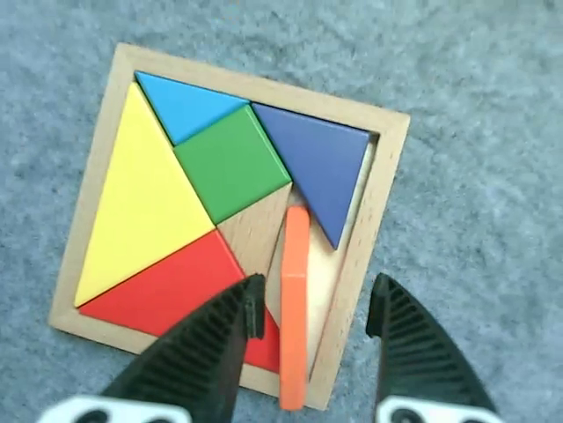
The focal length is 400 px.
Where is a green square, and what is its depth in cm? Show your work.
Location: (232, 164)
Edge pixels: (192, 185), (270, 141)
Span in the image = sqrt((270 - 192)**2 + (185 - 141)**2) = 90 px
Physical span ~ 3.6 cm
Distance from the camera = focal length * physical span / span in the image = 400 * 3.6 / 90 = 16.0 cm
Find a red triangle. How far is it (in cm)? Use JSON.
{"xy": [168, 287], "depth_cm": 16.3}
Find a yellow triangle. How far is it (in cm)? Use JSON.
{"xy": [141, 204], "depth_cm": 16.5}
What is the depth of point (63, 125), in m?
0.174
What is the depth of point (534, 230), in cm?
15.6
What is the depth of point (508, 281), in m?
0.157
